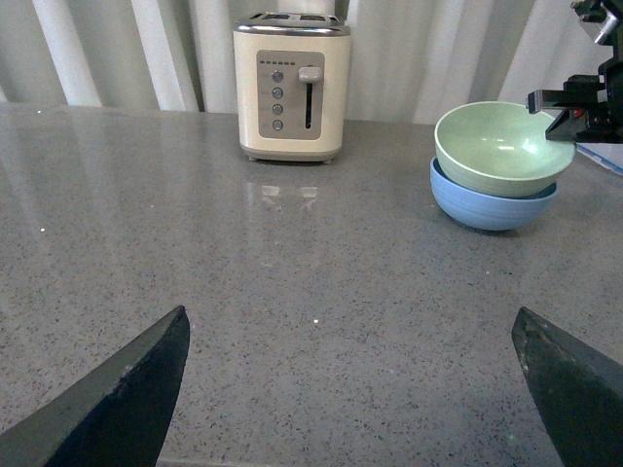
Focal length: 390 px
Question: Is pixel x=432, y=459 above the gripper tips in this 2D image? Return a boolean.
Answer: False.

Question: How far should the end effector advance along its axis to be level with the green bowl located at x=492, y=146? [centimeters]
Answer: 36 centimeters.

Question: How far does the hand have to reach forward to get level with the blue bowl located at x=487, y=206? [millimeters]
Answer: 263 millimeters.

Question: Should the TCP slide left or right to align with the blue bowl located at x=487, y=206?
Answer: Right.

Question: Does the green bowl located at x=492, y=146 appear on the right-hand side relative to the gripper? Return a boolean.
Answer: True

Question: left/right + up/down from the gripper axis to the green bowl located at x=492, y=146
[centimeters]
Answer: Right by 20 centimeters / down by 6 centimeters.

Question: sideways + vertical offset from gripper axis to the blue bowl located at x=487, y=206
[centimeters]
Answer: Right by 16 centimeters / down by 9 centimeters.

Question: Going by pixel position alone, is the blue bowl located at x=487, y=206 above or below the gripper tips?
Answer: Above.

